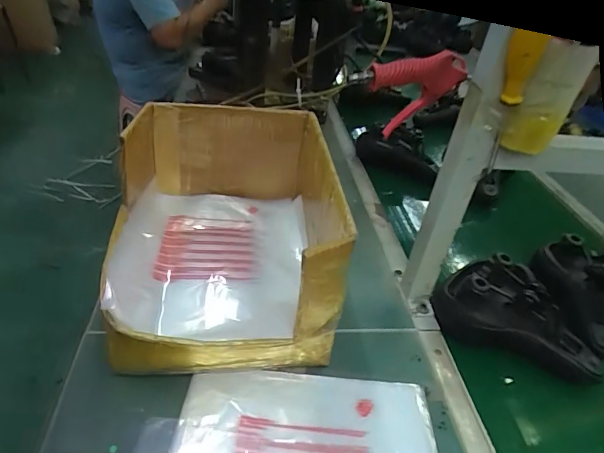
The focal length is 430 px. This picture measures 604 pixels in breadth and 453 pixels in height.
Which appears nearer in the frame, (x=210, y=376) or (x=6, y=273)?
(x=210, y=376)

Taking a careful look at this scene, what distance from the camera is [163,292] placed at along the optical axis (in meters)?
0.653

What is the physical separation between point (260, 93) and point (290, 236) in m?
0.471

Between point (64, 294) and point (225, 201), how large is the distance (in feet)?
3.265

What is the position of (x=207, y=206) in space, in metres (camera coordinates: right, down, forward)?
(-0.184, -0.038, 0.828)

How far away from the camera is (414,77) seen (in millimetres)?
510

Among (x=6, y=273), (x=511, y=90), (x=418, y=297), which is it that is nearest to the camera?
(x=511, y=90)

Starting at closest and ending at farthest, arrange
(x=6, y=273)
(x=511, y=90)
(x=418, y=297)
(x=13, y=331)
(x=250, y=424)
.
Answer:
(x=511, y=90) < (x=250, y=424) < (x=418, y=297) < (x=13, y=331) < (x=6, y=273)

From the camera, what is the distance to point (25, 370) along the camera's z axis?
1.305m

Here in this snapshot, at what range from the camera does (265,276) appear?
712 millimetres

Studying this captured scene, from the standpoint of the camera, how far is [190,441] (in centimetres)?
50.7

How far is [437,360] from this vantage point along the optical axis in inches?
25.19

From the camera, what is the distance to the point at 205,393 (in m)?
0.563

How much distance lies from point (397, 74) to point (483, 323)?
40.4 cm

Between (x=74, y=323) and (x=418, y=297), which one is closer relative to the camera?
(x=418, y=297)

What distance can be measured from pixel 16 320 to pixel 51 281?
0.551 ft

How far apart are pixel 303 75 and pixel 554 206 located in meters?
0.743

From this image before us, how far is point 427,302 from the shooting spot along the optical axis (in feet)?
2.324

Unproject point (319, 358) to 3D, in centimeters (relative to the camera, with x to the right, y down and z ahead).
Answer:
(2.5, 18.3, 59.3)

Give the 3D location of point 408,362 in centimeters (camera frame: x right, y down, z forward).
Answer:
(15.6, 19.9, 62.7)

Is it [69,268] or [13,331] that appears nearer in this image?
[13,331]

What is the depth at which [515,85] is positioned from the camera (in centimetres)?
46.7

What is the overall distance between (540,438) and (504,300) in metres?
0.492
